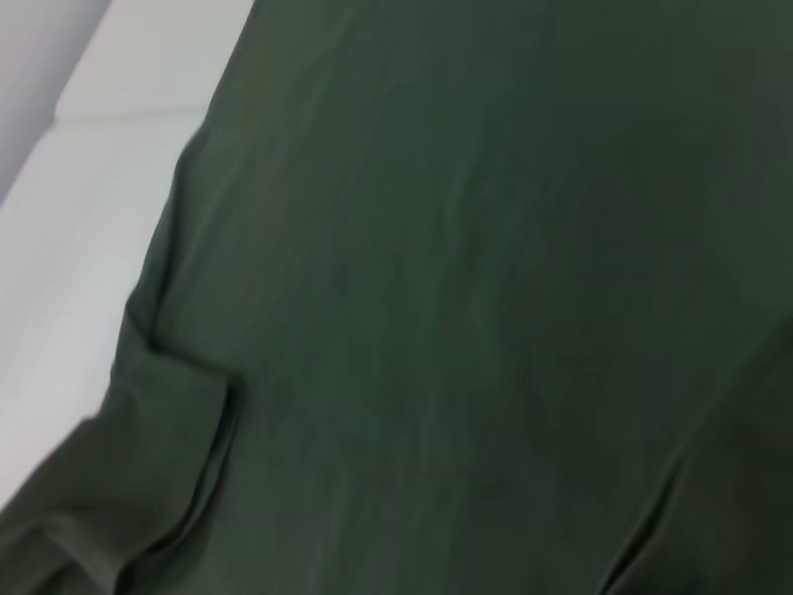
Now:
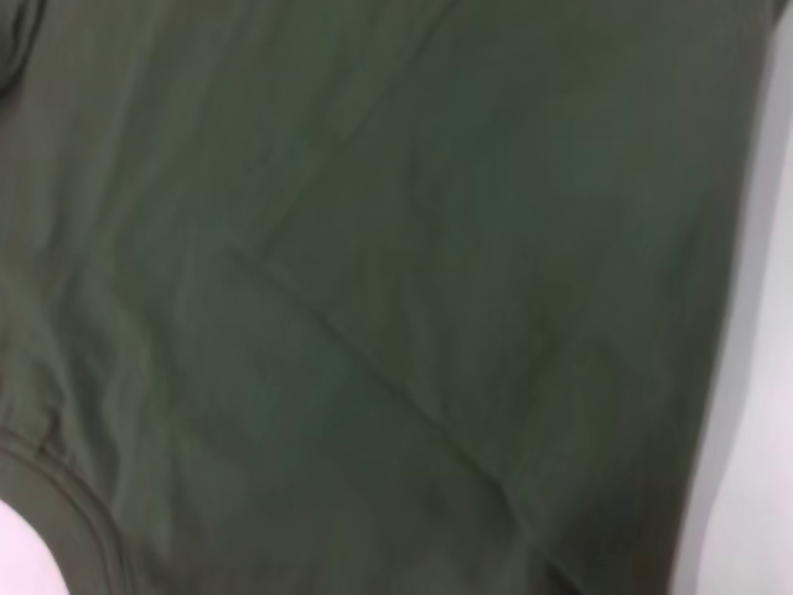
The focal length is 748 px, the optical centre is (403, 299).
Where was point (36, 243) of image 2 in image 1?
out of view
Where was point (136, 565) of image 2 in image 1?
out of view
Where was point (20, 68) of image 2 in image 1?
[207, 519]
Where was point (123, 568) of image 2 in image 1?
out of view
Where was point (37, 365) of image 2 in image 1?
out of view
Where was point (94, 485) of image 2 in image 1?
out of view
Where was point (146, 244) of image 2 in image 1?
out of view
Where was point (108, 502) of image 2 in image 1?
out of view
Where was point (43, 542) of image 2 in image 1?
out of view
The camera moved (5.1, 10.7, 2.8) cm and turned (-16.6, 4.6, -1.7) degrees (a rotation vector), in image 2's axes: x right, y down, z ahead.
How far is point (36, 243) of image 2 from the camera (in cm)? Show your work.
Match in image 1: out of view, so can't triangulate
Depth by eye: about 33.4 cm
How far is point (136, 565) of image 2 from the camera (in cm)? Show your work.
Match in image 1: out of view, so can't triangulate
Depth by eye: about 27.2 cm
